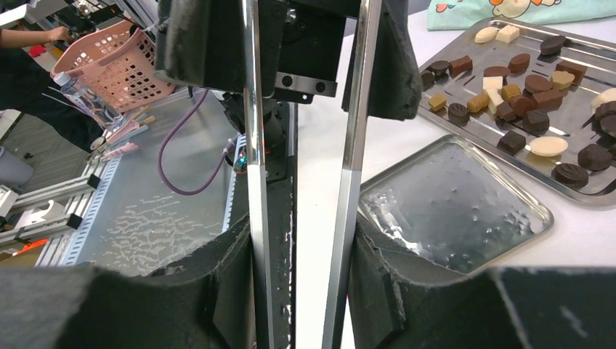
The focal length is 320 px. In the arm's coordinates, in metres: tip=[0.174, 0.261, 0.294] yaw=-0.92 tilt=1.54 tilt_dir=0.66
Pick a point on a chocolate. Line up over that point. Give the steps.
Chocolate: pixel (593, 155)
Spot straight below the gripper: (303, 210)
Offset right in the picture ≈ 0.278 m
Offset up in the picture ≈ 0.170 m
Picture right, in the arm's axes = (cos(yaw), sin(yaw)) = (cos(-0.92), sin(-0.92)) = (0.606, -0.796)
Picture up, in the arm's axes = (-sin(yaw), cos(yaw)) = (0.796, 0.606)
Move = offset right × picture right + offset up × picture up = 0.278 × (0.606, -0.796) + 0.170 × (0.796, 0.606) = (0.304, -0.118) m
Goal = tip + move = (0.174, 0.261) + (0.304, -0.118) = (0.478, 0.143) m
Length of the move = √(0.304² + (-0.118)²) = 0.326 m
Already lined up (within 0.02 m)? 0.326 ≥ 0.02, so no
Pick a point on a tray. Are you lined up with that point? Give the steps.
Tray: pixel (443, 201)
Spot straight below the gripper: (303, 210)
Offset right in the picture ≈ 0.101 m
Offset up in the picture ≈ 0.152 m
Picture right, in the arm's axes = (cos(yaw), sin(yaw)) = (cos(-0.92), sin(-0.92)) = (0.606, -0.796)
Picture up, in the arm's axes = (-sin(yaw), cos(yaw)) = (0.796, 0.606)
Move = offset right × picture right + offset up × picture up = 0.101 × (0.606, -0.796) + 0.152 × (0.796, 0.606) = (0.182, 0.012) m
Goal = tip + move = (0.174, 0.261) + (0.182, 0.012) = (0.356, 0.273) m
Length of the move = √(0.182² + 0.012²) = 0.182 m
Lined up (within 0.02 m)? 0.182 ≥ 0.02, so no
